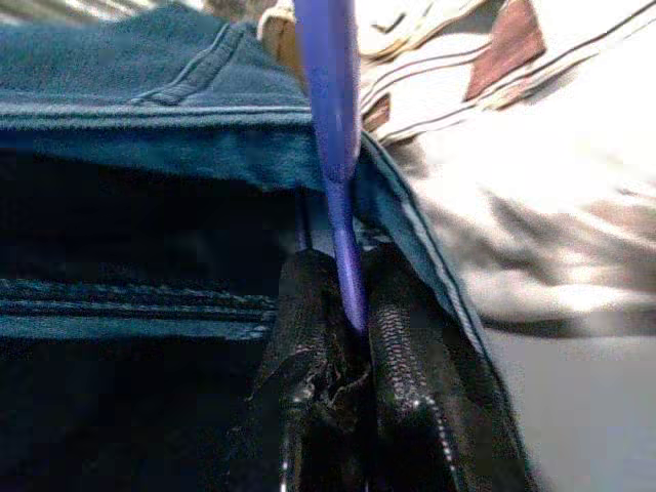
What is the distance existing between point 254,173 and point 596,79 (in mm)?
102

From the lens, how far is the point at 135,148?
90 mm

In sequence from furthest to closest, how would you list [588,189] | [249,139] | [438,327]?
[588,189] > [249,139] > [438,327]

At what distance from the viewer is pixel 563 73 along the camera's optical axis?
126 millimetres

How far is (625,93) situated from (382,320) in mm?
100

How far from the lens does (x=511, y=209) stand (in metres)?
0.13

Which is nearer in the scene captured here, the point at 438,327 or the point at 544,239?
the point at 438,327

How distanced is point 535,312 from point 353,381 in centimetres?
8.6

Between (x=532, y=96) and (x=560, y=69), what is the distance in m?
0.01

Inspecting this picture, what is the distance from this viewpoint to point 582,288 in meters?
0.12

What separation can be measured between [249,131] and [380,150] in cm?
2.8

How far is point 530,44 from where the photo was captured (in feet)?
0.43

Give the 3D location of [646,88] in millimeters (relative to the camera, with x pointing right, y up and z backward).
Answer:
(84, 41, -108)

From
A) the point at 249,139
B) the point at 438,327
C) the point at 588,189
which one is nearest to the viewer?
the point at 438,327

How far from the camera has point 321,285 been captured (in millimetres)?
76

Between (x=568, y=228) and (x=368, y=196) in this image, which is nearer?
(x=368, y=196)

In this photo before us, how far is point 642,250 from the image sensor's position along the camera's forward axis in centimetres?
10.2

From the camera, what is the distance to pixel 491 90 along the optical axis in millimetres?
142

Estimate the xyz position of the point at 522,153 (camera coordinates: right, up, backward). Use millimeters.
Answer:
(61, 29, -129)

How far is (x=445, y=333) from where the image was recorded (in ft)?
0.22

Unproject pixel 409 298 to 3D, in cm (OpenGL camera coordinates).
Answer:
(1.4, -1.0, -7.2)

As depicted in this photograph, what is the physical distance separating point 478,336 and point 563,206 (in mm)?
71

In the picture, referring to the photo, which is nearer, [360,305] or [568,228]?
[360,305]
